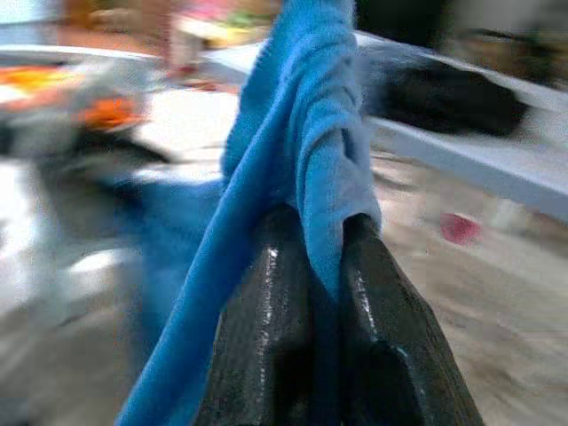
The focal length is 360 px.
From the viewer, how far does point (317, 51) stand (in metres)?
0.085

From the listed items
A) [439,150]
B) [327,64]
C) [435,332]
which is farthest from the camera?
[439,150]

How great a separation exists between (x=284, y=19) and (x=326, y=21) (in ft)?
0.050

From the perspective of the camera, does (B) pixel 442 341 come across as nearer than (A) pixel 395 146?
Yes

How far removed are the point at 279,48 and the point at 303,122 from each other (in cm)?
3.0

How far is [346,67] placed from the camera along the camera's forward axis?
85 millimetres

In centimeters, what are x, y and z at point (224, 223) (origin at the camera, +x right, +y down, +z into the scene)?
(-1.4, 0.3, 8.8)

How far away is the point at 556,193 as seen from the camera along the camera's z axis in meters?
0.536

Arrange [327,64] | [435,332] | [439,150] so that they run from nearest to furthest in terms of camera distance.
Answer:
[435,332] < [327,64] < [439,150]

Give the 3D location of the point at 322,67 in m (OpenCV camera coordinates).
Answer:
(0.009, -0.033, 0.084)

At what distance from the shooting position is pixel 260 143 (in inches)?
3.39

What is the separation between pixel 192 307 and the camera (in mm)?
87

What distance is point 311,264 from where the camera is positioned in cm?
6.8

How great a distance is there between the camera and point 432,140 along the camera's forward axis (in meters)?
0.583

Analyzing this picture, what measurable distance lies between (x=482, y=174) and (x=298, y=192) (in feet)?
1.922

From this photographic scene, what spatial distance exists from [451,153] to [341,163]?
570mm

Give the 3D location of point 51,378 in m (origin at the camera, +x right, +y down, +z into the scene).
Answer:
(-0.540, 0.394, 0.844)

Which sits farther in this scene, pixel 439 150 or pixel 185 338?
pixel 439 150

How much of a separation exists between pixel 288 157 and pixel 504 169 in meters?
0.584

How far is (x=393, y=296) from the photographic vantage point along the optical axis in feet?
0.199

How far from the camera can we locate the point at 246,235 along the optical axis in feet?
0.293

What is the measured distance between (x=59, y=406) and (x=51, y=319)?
0.198 meters

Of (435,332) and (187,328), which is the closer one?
(435,332)
